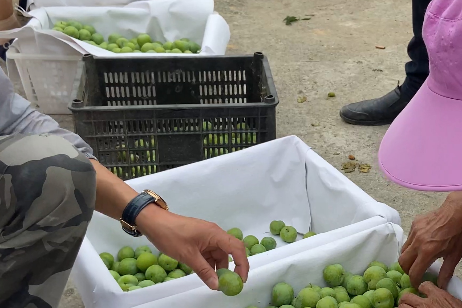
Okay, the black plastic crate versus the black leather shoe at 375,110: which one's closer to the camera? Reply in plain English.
Of the black plastic crate and the black leather shoe at 375,110, the lower depth value goes to the black plastic crate.

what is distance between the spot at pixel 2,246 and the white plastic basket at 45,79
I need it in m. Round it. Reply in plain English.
The straight-line distance between the spot at pixel 2,246 and the white plastic basket at 45,79 is 1.1 meters.

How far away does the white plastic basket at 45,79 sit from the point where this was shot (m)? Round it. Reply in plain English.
From where the picture was taken, the white plastic basket at 45,79 is about 2.4 meters away.

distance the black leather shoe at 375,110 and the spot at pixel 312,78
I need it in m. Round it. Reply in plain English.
Measured in 3D, the distance from the black leather shoe at 375,110 to the spot at pixel 312,78 is 0.3 meters.

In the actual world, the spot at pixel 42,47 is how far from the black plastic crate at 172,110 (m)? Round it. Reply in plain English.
In the real scene, the spot at pixel 42,47 and the black plastic crate at 172,110 are separated by 0.6 meters, point to point.

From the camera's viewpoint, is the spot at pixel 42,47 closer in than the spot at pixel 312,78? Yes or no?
Yes.

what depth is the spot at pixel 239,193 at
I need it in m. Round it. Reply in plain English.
The camera sees the spot at pixel 239,193 at a depth of 1.9 meters.

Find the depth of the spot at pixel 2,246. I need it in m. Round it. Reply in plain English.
The spot at pixel 2,246 lies at roughly 1.4 meters from the camera.

